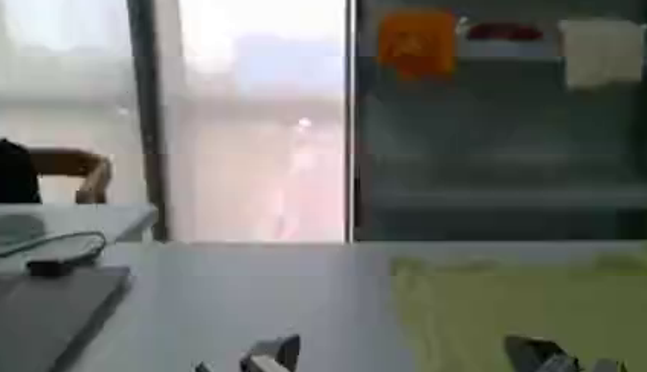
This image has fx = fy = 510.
For the point at (563, 169) and the shirt seen at (646, 333), which is farther from the camera? -> The point at (563, 169)
I need to know if the point at (563, 198) is closer than 0.55 m to the camera. Return a boolean. -> False
For this image, determine the depth of the point at (87, 195). A rough figure will do. -> Roughly 1.4 m
What depth does the camera see the point at (263, 206) at? A rough figure will do. -> Roughly 1.9 m
The point at (423, 2) vs the point at (313, 127): is the first one nearer the camera? Return a boolean. -> True
